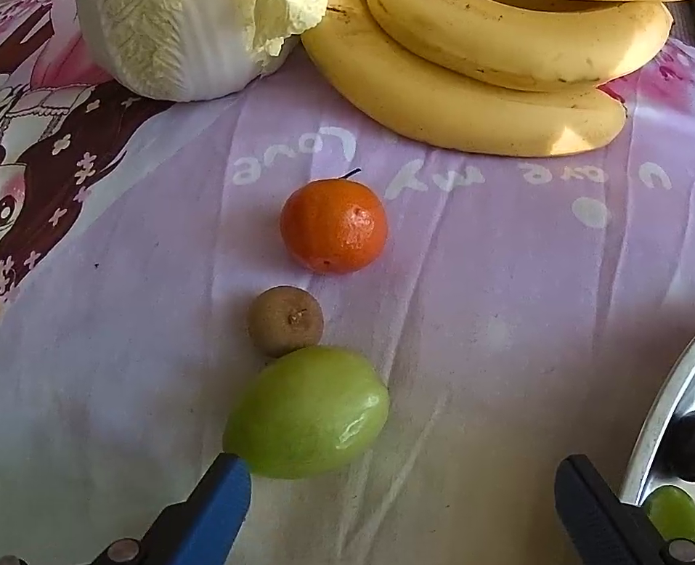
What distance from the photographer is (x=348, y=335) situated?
15.9 centimetres

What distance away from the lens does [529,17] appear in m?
0.152

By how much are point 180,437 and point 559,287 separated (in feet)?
0.507

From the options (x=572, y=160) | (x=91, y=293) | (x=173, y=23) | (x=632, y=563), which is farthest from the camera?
(x=572, y=160)

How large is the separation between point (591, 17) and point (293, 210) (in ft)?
0.520

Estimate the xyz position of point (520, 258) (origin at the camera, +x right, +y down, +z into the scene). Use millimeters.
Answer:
(68, -11, 168)

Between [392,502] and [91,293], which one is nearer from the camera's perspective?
[392,502]

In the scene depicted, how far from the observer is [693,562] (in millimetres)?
49

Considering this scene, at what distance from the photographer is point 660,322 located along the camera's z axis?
15.2 cm

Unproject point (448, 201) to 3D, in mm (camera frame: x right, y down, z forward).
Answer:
(42, -35, 182)

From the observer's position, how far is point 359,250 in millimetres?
152

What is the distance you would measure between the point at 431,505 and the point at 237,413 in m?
0.071

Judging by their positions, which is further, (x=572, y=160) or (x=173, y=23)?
(x=572, y=160)

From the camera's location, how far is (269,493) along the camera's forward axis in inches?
5.40

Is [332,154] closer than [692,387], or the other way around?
[692,387]

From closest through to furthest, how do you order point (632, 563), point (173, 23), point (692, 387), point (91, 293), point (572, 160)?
point (632, 563) → point (692, 387) → point (173, 23) → point (91, 293) → point (572, 160)

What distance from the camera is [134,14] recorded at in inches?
5.47

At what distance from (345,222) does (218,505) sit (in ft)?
0.313

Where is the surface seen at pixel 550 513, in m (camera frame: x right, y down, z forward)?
(0.070, 0.080, 0.129)

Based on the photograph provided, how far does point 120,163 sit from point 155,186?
0.103 ft

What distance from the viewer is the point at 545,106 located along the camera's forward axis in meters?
0.179

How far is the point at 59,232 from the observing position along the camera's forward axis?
183 millimetres
